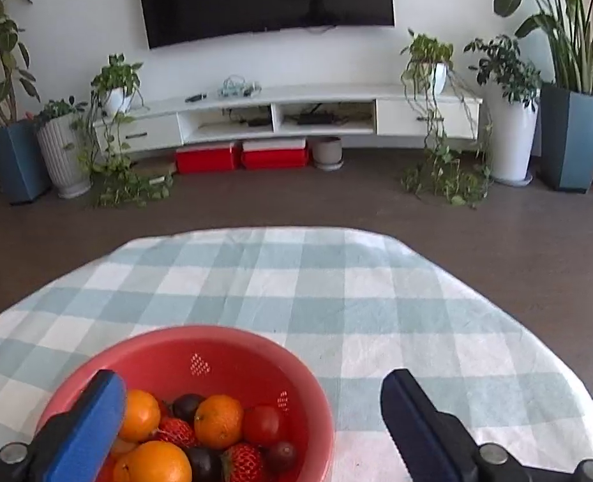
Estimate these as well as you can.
farther from lens, the red perforated bowl at (302, 435) or the checked tablecloth at (378, 313) - The checked tablecloth.
farther from lens, the dark floor at (315, 205) or point (293, 176) - Point (293, 176).
farther from lens, point (128, 372) or the small red tomato at (263, 425) - Point (128, 372).
farther from lens, point (355, 318) or point (107, 278) - Point (107, 278).
farther from lens, point (354, 349) or point (144, 290) - Point (144, 290).
depth to point (293, 251) - 488 mm.
point-to-point distance the red perforated bowl at (302, 435)–the small red tomato at (263, 425) - 28 mm.
